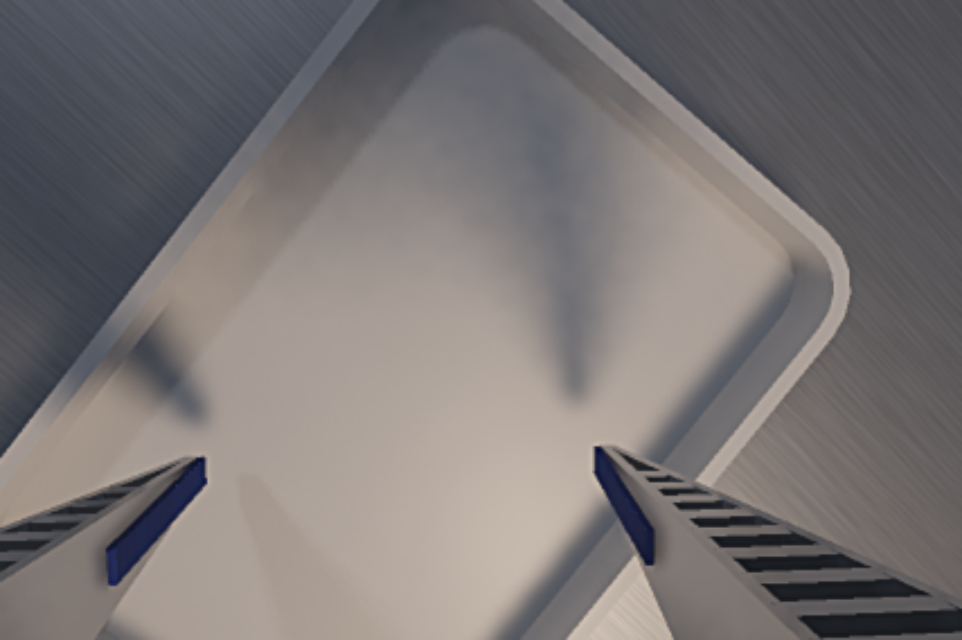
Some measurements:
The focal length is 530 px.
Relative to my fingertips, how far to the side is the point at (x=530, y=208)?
1.1 inches right

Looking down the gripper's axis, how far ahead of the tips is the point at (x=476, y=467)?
0.5 inches

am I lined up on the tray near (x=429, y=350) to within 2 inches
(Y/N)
Y

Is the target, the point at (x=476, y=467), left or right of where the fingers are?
right

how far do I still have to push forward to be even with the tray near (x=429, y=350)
0.5 inches

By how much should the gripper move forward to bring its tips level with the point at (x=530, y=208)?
0.5 inches

